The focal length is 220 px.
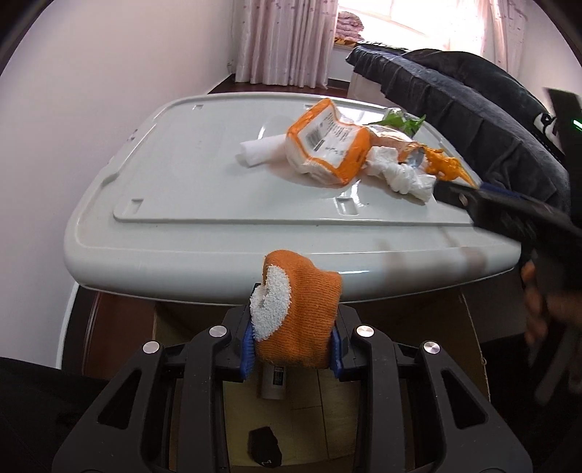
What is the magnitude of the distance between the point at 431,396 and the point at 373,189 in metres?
0.229

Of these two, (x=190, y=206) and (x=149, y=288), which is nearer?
(x=149, y=288)

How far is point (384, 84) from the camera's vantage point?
67.5 cm

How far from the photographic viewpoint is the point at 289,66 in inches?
58.09

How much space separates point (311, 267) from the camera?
0.308ft

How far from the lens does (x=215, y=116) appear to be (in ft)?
1.108

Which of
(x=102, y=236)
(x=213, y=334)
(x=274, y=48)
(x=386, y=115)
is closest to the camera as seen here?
(x=213, y=334)

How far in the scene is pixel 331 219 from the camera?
0.202m

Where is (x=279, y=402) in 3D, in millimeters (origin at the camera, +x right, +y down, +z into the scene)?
(-27, 330, 358)

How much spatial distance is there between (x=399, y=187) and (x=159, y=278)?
0.252 metres

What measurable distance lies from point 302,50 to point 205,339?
79.52 inches

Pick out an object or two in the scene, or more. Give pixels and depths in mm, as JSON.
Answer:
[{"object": "cardboard box", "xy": [171, 328], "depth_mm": 218}, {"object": "orange knitted glove", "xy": [300, 313], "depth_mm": 83}, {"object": "white plastic lid", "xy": [204, 160], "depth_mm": 250}]

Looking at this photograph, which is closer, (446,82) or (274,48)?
(446,82)

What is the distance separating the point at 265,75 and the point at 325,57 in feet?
1.747

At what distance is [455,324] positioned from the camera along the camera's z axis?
21.6 cm

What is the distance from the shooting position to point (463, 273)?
0.183 meters

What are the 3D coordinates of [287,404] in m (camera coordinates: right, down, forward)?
(-0.010, 0.333, 0.356)

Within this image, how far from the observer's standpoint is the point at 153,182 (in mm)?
219
